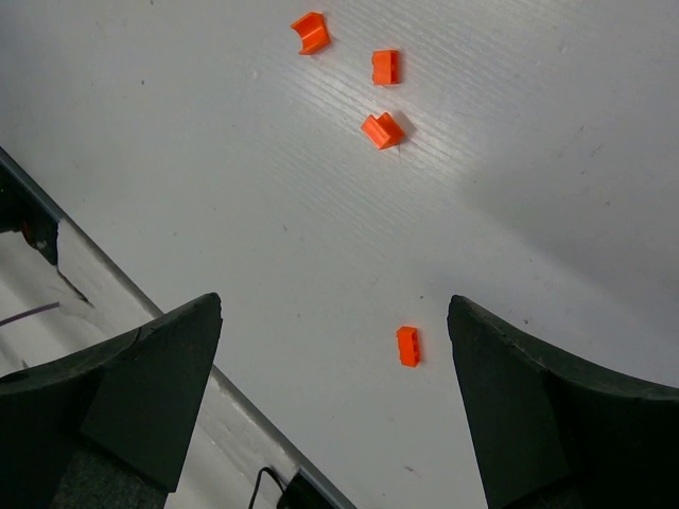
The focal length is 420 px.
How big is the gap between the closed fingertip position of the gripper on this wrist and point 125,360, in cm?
7.5

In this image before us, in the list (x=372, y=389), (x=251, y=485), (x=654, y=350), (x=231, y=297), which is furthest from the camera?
(x=251, y=485)

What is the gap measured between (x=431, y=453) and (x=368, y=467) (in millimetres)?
68

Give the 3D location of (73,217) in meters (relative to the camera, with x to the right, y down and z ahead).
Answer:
(-0.321, -0.040, 0.483)

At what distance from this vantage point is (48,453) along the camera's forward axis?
6.5 cm

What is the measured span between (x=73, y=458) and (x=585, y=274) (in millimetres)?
198

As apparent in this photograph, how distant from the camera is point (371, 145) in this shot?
22.9 centimetres

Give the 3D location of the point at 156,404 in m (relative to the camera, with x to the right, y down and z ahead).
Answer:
(-0.047, 0.037, 0.101)

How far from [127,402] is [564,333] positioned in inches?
7.59

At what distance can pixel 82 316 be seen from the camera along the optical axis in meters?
0.58

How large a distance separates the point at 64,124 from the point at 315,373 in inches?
14.16

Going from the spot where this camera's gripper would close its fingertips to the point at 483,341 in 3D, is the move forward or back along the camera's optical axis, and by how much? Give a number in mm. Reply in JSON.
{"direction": "back", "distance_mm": 40}

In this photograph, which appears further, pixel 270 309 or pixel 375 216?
pixel 270 309

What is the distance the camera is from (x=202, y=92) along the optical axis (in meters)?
0.29

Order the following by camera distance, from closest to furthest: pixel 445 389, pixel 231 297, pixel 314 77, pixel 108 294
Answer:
pixel 314 77
pixel 445 389
pixel 231 297
pixel 108 294

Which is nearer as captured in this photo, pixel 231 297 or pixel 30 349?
pixel 231 297

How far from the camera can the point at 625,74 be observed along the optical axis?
0.16 meters

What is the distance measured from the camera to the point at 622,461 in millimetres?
57

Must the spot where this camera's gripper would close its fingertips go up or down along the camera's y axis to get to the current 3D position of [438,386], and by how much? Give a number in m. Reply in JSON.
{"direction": "down", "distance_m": 0.066}

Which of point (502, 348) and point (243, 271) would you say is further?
point (243, 271)

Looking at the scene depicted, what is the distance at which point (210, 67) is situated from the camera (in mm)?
278

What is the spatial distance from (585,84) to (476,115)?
0.04 metres

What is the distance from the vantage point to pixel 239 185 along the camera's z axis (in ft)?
0.99

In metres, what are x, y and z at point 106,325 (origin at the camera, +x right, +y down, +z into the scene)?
(-0.308, 0.093, 0.527)

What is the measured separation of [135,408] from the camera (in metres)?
0.09

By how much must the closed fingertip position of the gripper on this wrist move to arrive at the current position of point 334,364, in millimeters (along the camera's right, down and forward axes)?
(-4, 64, 159)

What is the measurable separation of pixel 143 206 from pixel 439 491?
34.4 centimetres
